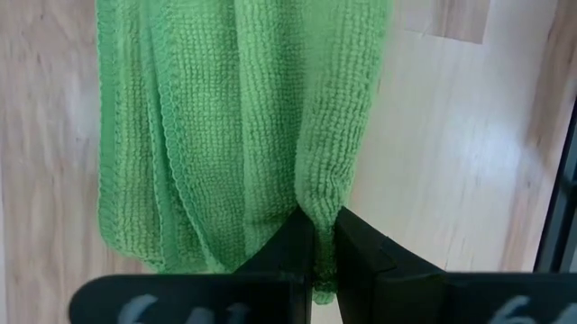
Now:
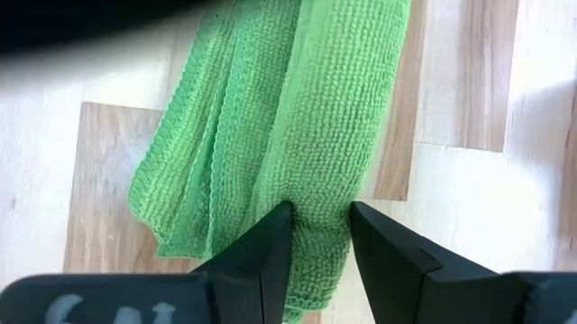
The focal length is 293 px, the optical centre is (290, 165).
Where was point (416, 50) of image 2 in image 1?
out of view
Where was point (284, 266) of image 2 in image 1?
on the gripper
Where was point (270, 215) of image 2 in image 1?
on the gripper
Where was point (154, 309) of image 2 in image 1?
on the gripper
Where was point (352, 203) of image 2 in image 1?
on the gripper
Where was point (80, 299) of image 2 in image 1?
on the gripper
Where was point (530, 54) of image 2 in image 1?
out of view
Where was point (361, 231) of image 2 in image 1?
on the gripper
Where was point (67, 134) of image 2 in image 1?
out of view
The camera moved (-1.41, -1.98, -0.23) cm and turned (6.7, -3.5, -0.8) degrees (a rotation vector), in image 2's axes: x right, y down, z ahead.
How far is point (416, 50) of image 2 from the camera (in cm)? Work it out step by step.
Match in image 1: out of view, so can't triangulate
Depth ≈ 11.8 cm
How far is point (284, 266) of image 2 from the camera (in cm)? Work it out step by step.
Match in image 1: it moves with the camera, so can't triangulate
Depth ≈ 8.6 cm
